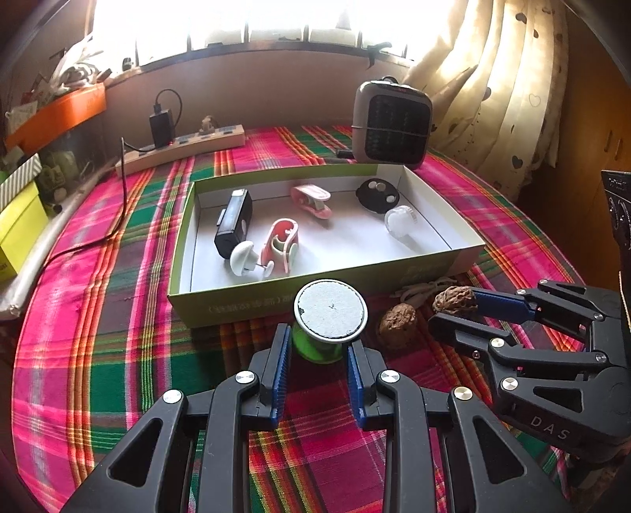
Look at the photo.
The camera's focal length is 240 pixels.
Operator: Checking: how far is the point at (148, 311) from my camera right now? Answer in cm. A rough figure will do. Just the number.
Robot: 15
Operator: Please verify whether the lens is less than 50 centimeters from the point at (299, 246). Write 1 for yes and 0 for no.
Robot: 1
Operator: distance camera the open green-sided box at pixel (276, 302)
Answer in cm. A rough figure will do. Just the number.
Robot: 14
